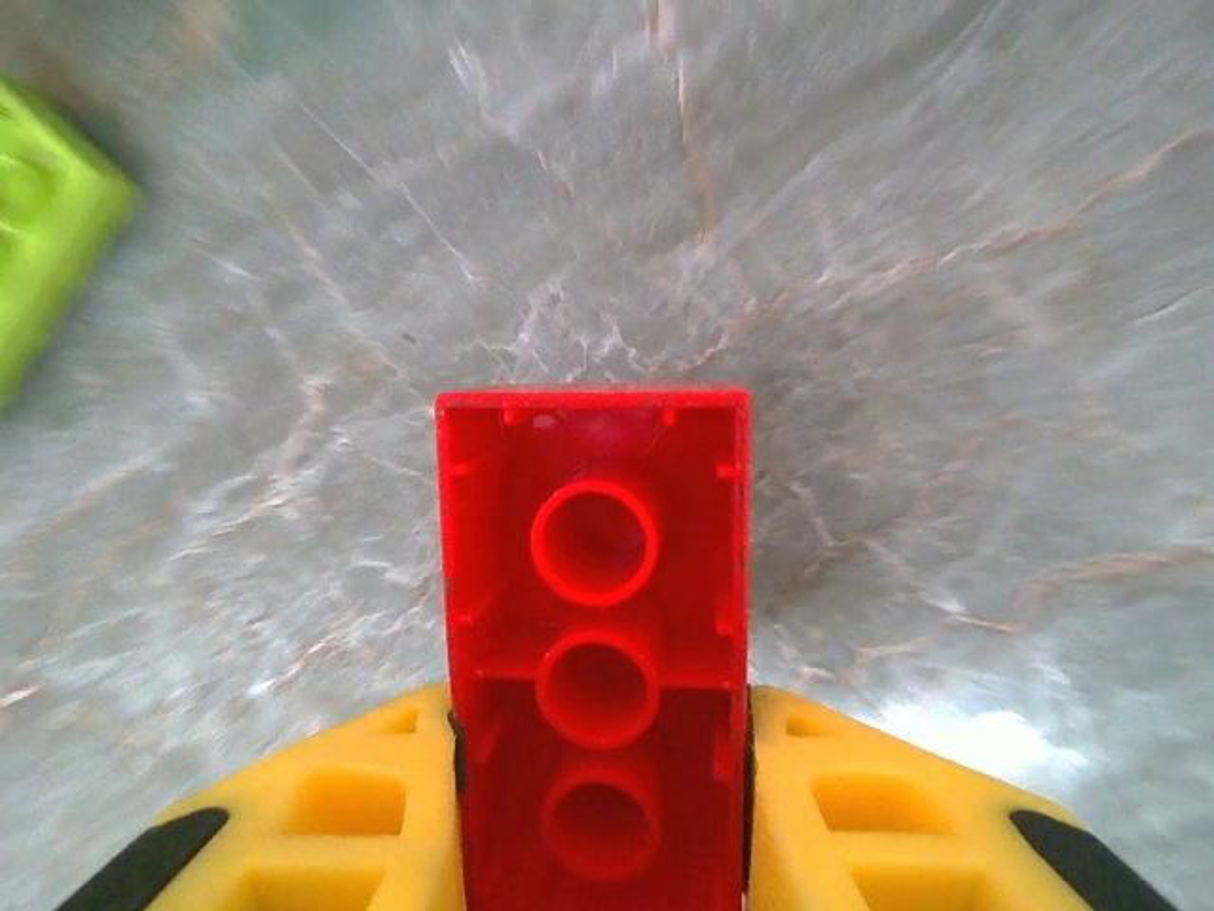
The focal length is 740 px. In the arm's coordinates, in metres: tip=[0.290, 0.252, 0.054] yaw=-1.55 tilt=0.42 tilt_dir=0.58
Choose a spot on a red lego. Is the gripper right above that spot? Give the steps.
Red lego: at (609, 760)
Spot straight below the gripper: (617, 728)
Offset right in the picture ≈ 0.002 m
Offset up in the picture ≈ 0.002 m
Picture right, in the arm's axes = (cos(yaw), sin(yaw)) = (cos(-1.55), sin(-1.55)) = (0.021, -1.000)
Picture up, in the arm's axes = (-sin(yaw), cos(yaw)) = (1.000, 0.021)
Move = offset right × picture right + offset up × picture up = 0.002 × (0.021, -1.000) + 0.002 × (1.000, 0.021) = (0.002, -0.002) m
Target = tip + move = (0.290, 0.252) + (0.002, -0.002) = (0.292, 0.250) m
Distance to move = √(0.002² + (-0.002)²) = 0.003 m
Lined up (within 0.02 m)? 0.003 < 0.02, so yes
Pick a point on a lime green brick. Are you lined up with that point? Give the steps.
Lime green brick: at (65, 200)
Spot straight below the gripper: (617, 728)
Offset right in the picture ≈ -0.105 m
Offset up in the picture ≈ 0.075 m
Picture right, in the arm's axes = (cos(yaw), sin(yaw)) = (cos(-1.55), sin(-1.55)) = (0.021, -1.000)
Picture up, in the arm's axes = (-sin(yaw), cos(yaw)) = (1.000, 0.021)
Move = offset right × picture right + offset up × picture up = -0.105 × (0.021, -1.000) + 0.075 × (1.000, 0.021) = (0.073, 0.107) m
Target = tip + move = (0.290, 0.252) + (0.073, 0.107) = (0.363, 0.359) m
Distance to move = √(0.073² + 0.107²) = 0.130 m
Lined up (within 0.02 m)? 0.130 ≥ 0.02, so no
